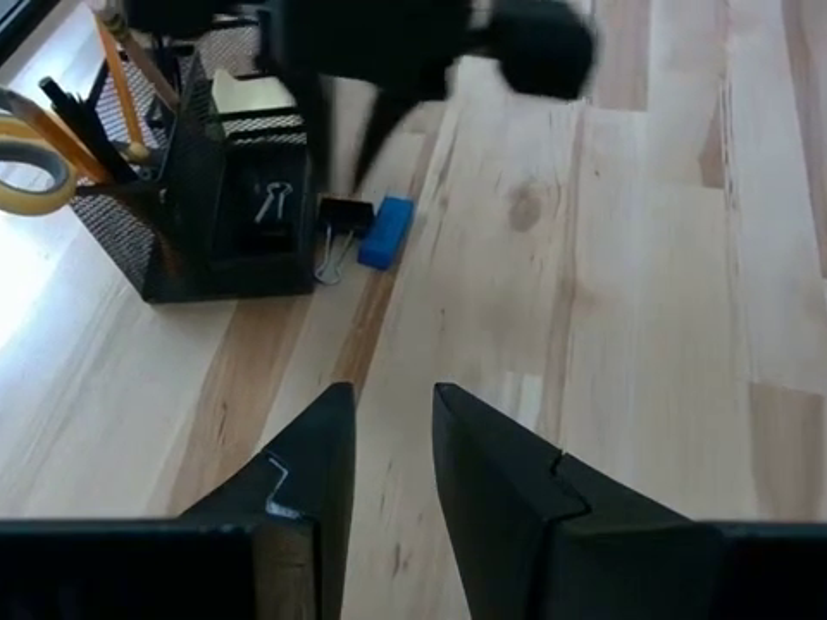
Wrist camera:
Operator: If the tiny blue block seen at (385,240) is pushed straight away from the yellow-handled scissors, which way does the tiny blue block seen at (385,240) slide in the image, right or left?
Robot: right
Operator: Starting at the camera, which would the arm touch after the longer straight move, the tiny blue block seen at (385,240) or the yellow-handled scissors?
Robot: the tiny blue block
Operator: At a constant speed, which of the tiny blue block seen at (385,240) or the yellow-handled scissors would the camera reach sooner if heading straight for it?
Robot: the yellow-handled scissors
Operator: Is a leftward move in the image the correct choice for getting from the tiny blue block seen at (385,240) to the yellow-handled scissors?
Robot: yes
